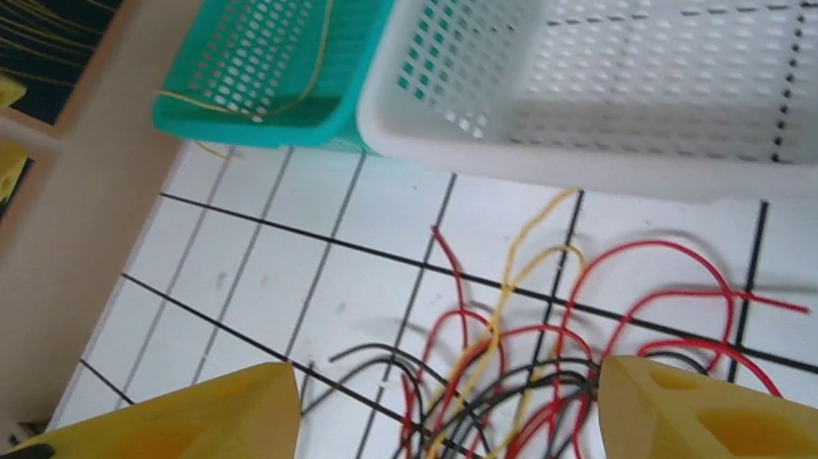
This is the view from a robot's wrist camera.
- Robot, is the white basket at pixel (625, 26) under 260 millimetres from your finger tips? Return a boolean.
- False
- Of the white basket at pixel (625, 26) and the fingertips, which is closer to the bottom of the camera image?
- The fingertips
